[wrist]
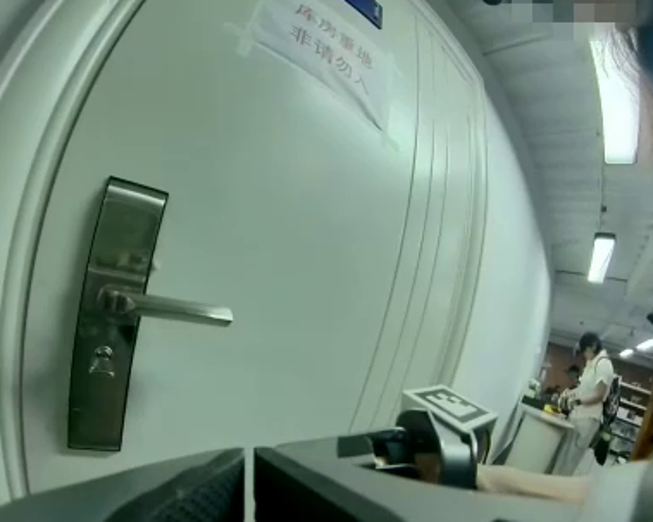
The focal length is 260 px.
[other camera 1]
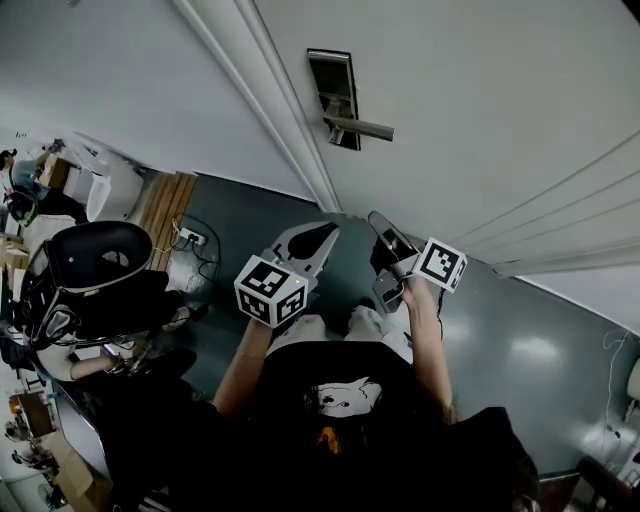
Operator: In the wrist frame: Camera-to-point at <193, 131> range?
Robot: Approx. 0.282 m
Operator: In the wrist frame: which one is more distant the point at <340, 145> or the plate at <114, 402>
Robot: The point at <340, 145>
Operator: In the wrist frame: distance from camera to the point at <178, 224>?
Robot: Approx. 0.268 m
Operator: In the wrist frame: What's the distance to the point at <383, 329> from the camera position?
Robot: Approx. 0.525 m
